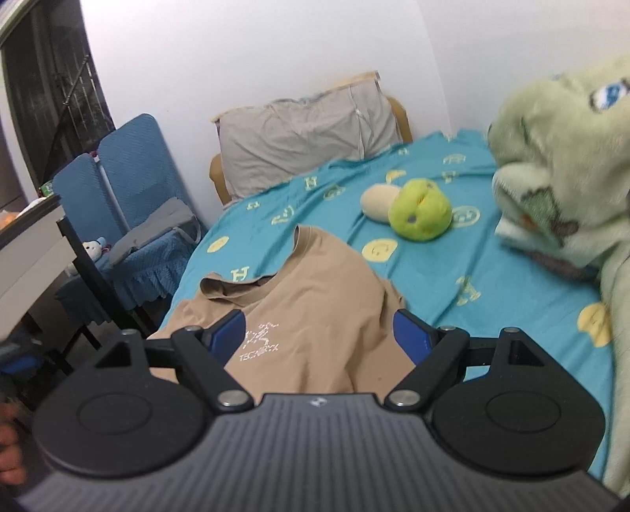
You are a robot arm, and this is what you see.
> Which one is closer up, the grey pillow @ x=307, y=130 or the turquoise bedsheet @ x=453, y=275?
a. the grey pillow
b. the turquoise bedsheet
b. the turquoise bedsheet
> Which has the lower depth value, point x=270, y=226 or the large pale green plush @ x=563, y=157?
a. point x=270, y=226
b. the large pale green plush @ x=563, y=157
b. the large pale green plush @ x=563, y=157
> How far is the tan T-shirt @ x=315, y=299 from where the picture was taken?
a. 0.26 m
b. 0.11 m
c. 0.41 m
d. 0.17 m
c. 0.41 m
